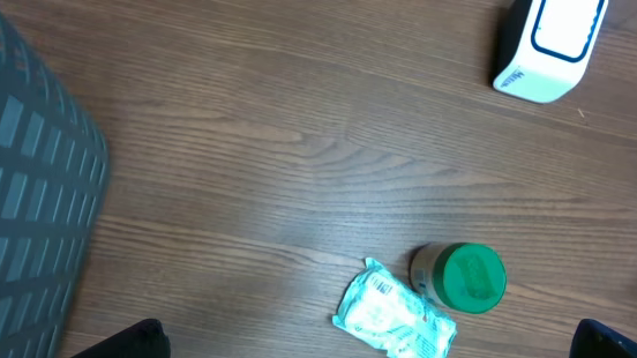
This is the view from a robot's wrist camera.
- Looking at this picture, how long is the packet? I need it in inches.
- It's about 4.7 inches long.
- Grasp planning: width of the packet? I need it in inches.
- 2.6 inches, roughly.
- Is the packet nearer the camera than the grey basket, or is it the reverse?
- The grey basket, by the look of it.
